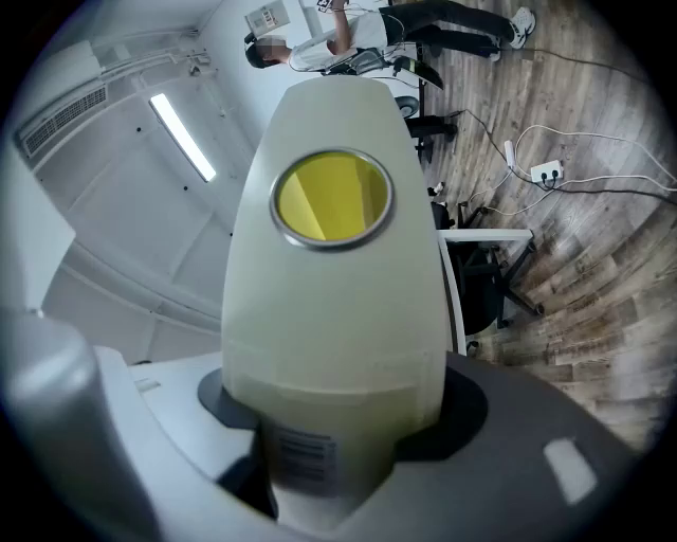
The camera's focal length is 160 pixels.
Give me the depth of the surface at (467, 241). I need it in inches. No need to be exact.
about 31 in
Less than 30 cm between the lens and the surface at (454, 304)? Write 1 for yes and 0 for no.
0
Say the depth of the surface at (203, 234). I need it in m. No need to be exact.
about 2.07 m
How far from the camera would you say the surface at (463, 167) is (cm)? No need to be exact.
about 138 cm
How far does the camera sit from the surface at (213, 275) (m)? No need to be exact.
about 2.26 m
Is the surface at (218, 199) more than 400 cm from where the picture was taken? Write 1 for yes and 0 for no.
0
